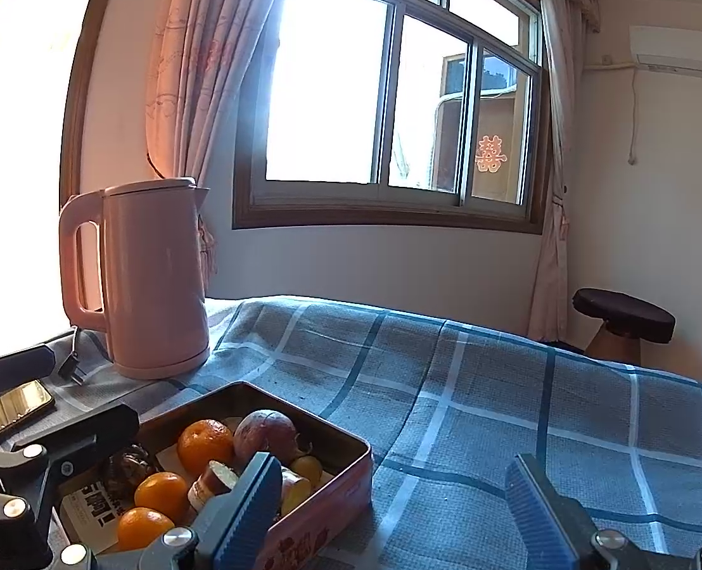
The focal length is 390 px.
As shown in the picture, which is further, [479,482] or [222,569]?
[479,482]

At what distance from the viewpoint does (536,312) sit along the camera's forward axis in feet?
7.286

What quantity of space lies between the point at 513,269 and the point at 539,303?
320 mm

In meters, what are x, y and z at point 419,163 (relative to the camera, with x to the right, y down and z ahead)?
(0.295, -0.564, 1.702)

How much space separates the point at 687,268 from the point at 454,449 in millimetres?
2303

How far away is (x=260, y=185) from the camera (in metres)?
1.242

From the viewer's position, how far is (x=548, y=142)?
2039mm

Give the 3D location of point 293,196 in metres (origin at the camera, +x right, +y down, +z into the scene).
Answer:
(-0.203, -0.314, 1.329)

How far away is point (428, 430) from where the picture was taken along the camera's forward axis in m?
0.325

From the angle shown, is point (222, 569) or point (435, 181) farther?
point (435, 181)

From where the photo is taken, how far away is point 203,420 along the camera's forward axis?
272mm

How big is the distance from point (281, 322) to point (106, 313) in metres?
0.229

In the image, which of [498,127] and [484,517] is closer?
[484,517]

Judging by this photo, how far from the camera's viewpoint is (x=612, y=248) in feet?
6.704

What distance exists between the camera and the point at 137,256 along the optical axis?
1.291 feet

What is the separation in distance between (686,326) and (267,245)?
2278 mm

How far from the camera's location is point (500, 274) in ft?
6.687

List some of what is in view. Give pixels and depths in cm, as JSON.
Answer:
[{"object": "checked tablecloth", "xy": [483, 377], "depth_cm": 38.6}]
